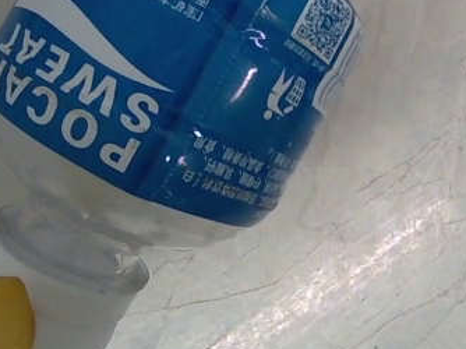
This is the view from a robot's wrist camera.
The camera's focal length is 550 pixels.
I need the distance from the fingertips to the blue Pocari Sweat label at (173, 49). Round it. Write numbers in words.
Five centimetres
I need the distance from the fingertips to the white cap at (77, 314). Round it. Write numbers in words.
Four centimetres
